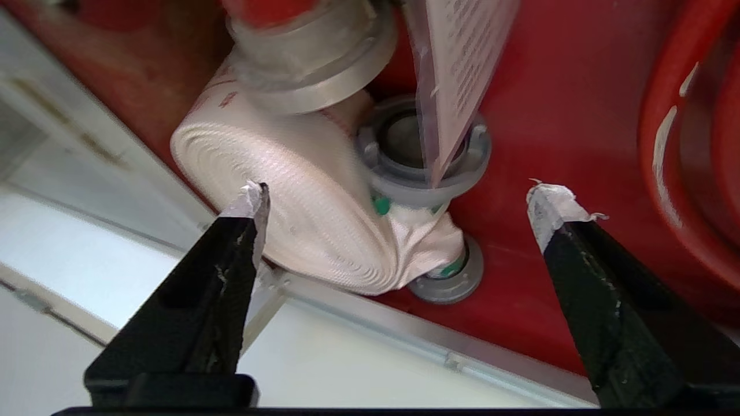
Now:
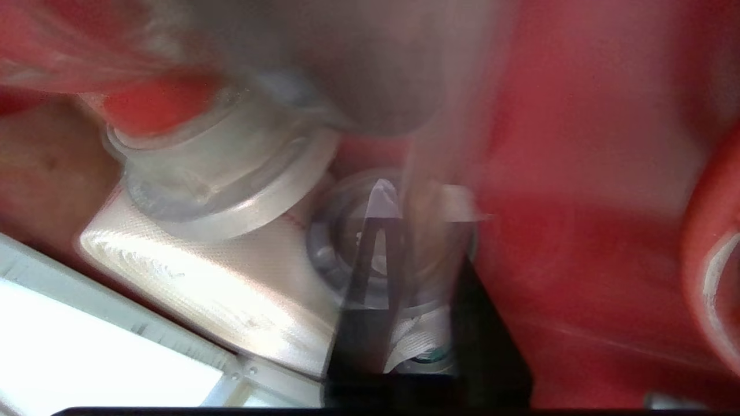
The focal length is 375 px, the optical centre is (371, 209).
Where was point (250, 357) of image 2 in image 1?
[285, 270]
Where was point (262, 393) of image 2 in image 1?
[294, 301]
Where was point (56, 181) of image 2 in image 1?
[153, 91]
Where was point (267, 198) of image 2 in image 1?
[352, 70]
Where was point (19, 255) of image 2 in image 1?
[129, 144]
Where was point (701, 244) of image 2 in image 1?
[654, 125]
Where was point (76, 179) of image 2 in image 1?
[166, 92]
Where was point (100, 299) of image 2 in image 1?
[178, 193]
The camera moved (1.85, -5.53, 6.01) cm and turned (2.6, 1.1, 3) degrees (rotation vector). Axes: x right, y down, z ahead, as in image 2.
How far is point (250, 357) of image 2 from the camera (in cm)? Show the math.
Same point in image 1: (285, 270)
Lens distortion: small
With the camera's turn undone = (285, 270) rotated by (-2.6, -1.1, -3) degrees = (280, 293)
Parallax in y = 293 - 357 = -64 px
Pixels from centre = 293 - 209 = 84 px
Depth = (focal length · move down - pixels from centre · move ahead) / parallax = (375 · (-5.53) - 84 · 6.01) / (-64) = (-2073.75 - 504.84) / (-64) = -2578.59 / (-64) = 40.3 cm
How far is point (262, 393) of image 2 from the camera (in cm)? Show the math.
Same point in image 1: (294, 301)
Lens distortion: small
With the camera's turn undone = (294, 301) rotated by (-2.6, -1.1, -3) degrees = (291, 324)
Parallax in y = 324 - 393 = -69 px
Pixels from centre = 324 - 209 = 115 px
Depth = (focal length · move down - pixels from centre · move ahead) / parallax = (375 · (-5.53) - 115 · 6.01) / (-69) = (-2073.75 - 691.15) / (-69) = -2764.9 / (-69) = 40.1 cm
